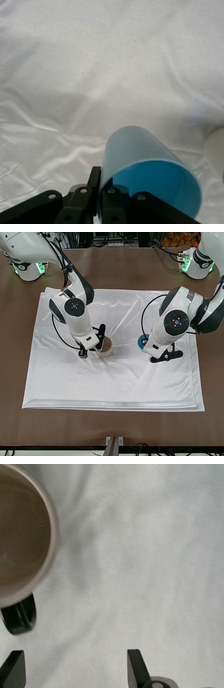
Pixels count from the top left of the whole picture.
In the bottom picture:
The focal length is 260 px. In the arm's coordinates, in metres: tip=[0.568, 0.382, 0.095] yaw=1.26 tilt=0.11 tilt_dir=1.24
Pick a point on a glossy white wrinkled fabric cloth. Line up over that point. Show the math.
Glossy white wrinkled fabric cloth: pixel (180, 537)
Spot straight below the gripper: (70, 614)
Error right in the image ≈ 0.110 m
Error up in the image ≈ 0.074 m
Image right, in the arm's axes = (cos(yaw), sin(yaw)) = (cos(1.26), sin(1.26)) = (0.306, 0.952)
Image up, in the arm's axes = (-sin(yaw), cos(yaw)) = (-0.952, 0.306)
Move = error right × image right + error up × image up = 0.110 × (0.306, 0.952) + 0.074 × (-0.952, 0.306) = (-0.037, 0.127) m
Target = tip + move = (0.568, 0.382) + (-0.037, 0.127) = (0.531, 0.509) m
Length of the move = √((-0.037)² + 0.127²) = 0.132 m
Lined up already (within 0.02 m)? 0.132 ≥ 0.02, so no
